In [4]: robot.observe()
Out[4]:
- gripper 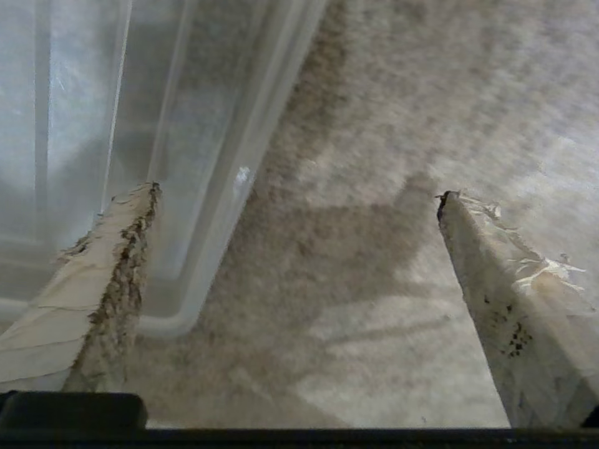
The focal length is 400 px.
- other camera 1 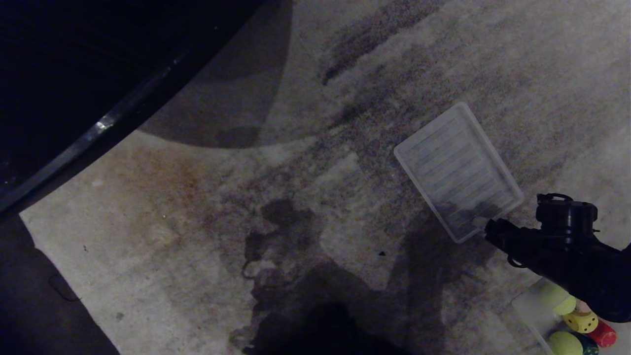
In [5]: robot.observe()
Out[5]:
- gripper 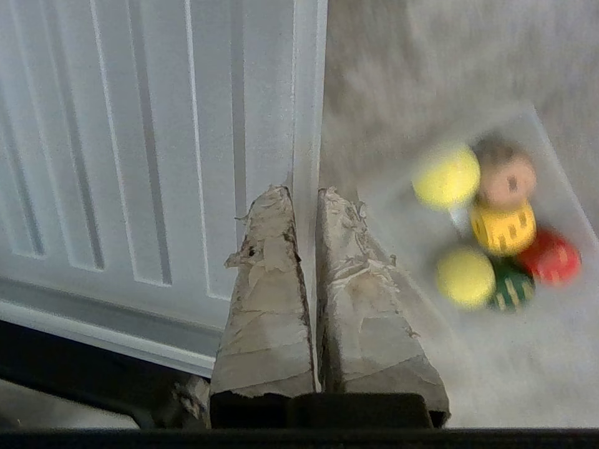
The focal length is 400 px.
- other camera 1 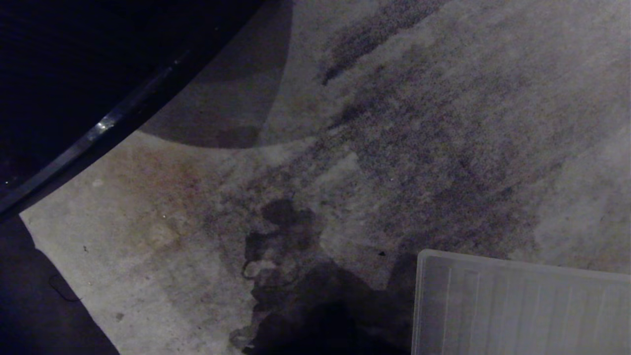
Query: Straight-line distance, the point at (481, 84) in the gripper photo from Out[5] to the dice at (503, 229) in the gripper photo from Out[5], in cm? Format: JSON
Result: {"value_cm": 15.2}
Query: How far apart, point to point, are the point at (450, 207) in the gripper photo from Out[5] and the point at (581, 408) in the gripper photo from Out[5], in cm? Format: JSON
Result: {"value_cm": 41.8}
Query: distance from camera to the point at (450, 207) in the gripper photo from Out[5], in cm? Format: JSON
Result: {"value_cm": 42.4}
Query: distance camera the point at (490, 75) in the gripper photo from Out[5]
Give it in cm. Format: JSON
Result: {"value_cm": 41.1}
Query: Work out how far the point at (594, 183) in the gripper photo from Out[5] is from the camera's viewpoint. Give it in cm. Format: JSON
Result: {"value_cm": 46.5}
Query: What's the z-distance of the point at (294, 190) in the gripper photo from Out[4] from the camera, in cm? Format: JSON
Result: {"value_cm": 14.5}
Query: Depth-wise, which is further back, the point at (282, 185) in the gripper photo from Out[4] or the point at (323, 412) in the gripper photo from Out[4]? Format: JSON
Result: {"value": "point at (323, 412) in the gripper photo from Out[4]"}
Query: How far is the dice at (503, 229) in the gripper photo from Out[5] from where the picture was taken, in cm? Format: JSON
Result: {"value_cm": 44.3}
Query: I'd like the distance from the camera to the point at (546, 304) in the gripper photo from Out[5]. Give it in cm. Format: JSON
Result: {"value_cm": 53.3}
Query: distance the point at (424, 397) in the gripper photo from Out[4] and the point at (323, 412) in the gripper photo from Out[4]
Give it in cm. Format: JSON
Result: {"value_cm": 6.3}
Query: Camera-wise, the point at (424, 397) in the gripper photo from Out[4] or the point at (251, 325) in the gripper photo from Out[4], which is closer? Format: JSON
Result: {"value": "point at (251, 325) in the gripper photo from Out[4]"}
